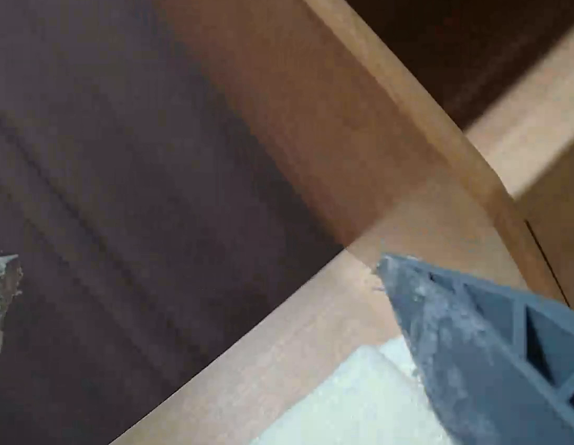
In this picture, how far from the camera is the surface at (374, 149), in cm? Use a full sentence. The surface at (374, 149) has a depth from the camera of 27.6 centimetres.
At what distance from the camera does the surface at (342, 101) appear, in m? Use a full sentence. The surface at (342, 101) has a depth from the camera of 0.260 metres.
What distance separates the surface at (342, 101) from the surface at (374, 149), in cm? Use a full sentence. The segment joining the surface at (342, 101) and the surface at (374, 149) has a length of 3.3 centimetres.
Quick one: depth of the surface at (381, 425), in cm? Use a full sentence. The camera is separated from the surface at (381, 425) by 34.0 centimetres.
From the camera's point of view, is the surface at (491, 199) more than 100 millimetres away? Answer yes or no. Yes.
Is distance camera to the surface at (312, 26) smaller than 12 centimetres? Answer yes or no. No.
